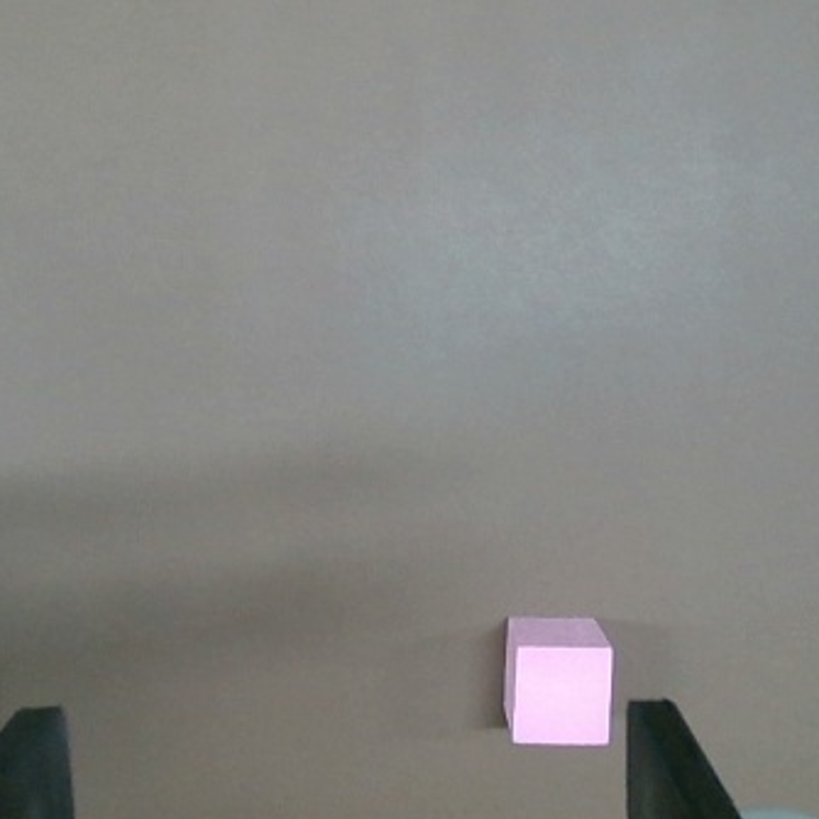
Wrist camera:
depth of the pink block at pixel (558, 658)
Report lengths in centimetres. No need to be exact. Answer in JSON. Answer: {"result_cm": 58}
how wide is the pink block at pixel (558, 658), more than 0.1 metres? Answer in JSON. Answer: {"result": false}
